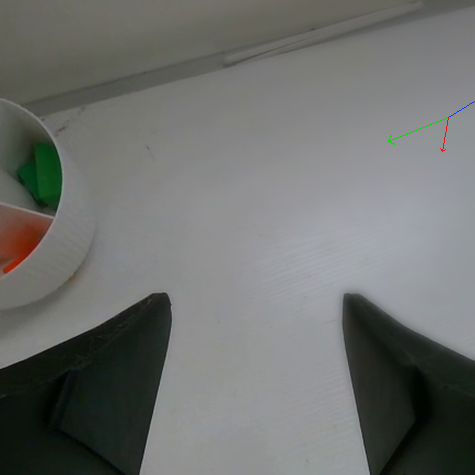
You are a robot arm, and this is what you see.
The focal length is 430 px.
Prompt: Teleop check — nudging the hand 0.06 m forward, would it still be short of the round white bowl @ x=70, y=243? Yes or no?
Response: yes

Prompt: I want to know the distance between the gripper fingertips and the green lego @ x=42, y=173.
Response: approx. 0.259 m

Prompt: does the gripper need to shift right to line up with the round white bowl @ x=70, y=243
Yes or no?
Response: no

